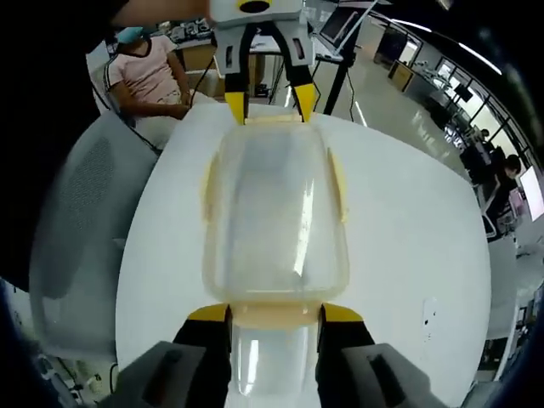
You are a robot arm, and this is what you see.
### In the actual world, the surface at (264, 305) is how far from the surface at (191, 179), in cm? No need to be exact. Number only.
26

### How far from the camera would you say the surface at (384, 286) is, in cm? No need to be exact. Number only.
25

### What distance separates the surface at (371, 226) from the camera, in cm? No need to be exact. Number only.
29

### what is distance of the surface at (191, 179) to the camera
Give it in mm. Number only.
291

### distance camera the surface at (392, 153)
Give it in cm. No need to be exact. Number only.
38

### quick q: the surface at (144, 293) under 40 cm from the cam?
yes

